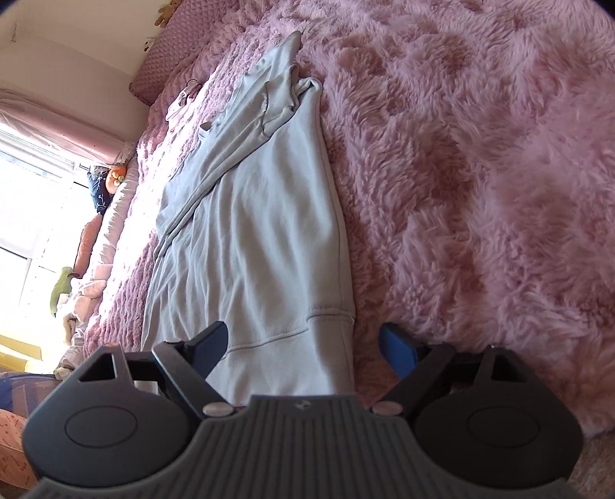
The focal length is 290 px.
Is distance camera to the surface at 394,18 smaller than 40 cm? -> yes
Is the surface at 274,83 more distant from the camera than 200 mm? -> yes
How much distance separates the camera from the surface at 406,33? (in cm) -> approx. 19.7 cm
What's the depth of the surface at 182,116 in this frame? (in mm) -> approx. 1346 mm
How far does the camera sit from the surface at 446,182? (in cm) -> approx. 14.3 cm
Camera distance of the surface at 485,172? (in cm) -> approx. 12.3 cm
